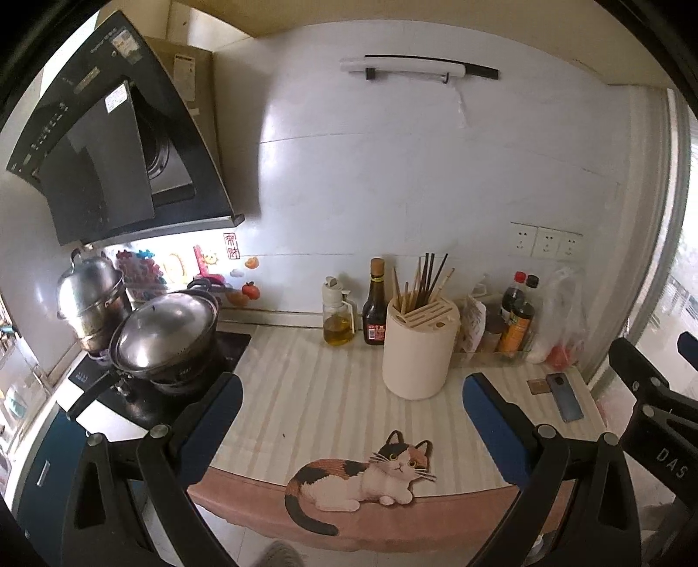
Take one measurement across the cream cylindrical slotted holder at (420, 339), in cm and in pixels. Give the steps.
Physical span ~ 14.0 cm
Opposite edges: (384, 345), (452, 352)
Span in pixels = sqrt((452 - 384)**2 + (352 - 345)**2) = 68 px
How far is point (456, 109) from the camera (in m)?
0.433
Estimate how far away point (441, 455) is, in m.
0.439
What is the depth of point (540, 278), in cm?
62.1
